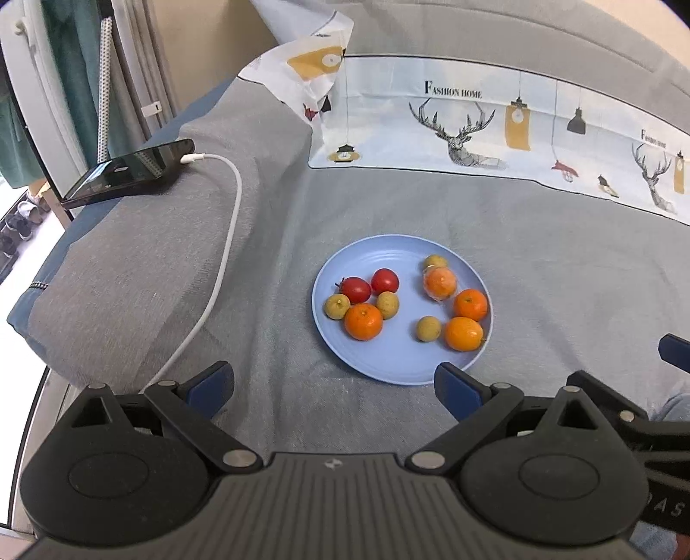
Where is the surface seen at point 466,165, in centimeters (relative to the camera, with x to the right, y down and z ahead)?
(24.7, -23.4, 54.7)

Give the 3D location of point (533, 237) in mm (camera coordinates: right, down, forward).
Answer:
(306, -79, 428)

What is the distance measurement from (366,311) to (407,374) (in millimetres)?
75

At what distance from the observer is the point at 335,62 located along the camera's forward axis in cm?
51.2

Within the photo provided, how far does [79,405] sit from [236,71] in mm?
941

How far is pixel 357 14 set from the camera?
1.517ft

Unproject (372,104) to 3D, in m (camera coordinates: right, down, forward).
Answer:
(0.074, -0.385, 0.591)

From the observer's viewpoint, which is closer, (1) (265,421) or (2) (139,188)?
(2) (139,188)

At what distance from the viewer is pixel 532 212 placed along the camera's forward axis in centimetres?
46.4

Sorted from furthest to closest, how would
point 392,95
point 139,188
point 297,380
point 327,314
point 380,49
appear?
point 392,95
point 380,49
point 327,314
point 297,380
point 139,188

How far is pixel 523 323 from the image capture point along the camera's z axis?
336 millimetres

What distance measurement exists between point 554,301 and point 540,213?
19.2 centimetres

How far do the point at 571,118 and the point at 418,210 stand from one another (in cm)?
50.0

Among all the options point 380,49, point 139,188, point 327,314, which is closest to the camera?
point 139,188

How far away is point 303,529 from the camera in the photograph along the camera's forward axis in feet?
0.14

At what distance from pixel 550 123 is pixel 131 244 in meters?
0.80

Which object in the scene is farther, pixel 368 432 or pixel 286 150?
pixel 286 150

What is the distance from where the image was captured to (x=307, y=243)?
426 mm

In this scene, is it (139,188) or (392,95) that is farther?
(392,95)

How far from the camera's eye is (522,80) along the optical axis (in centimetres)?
49.4

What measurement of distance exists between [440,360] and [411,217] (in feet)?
0.76

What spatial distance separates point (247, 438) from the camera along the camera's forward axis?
265 mm

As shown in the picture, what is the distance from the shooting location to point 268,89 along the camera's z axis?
42.3cm
